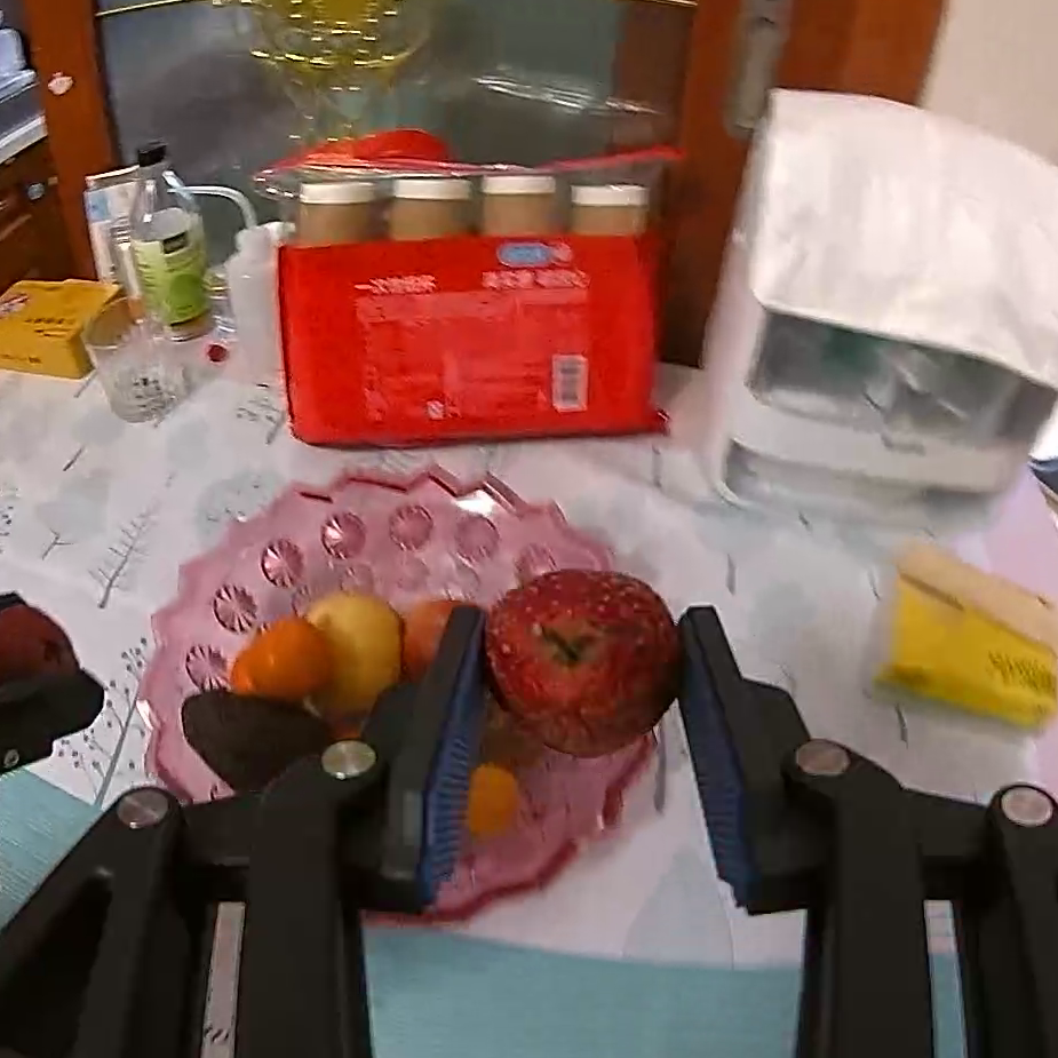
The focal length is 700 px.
1. How wide does the hand have to open to take the brighter strawberry at (582, 660), in meters? Leave out the unit.
0.031
2. Who's closer to the camera, the yellow box at (42, 328) or the brighter strawberry at (582, 660)?
brighter strawberry
3. Now find how far the yellow box at (42, 328) is from the brighter strawberry at (582, 660). Answer in meters. Leave out the unit.
0.706
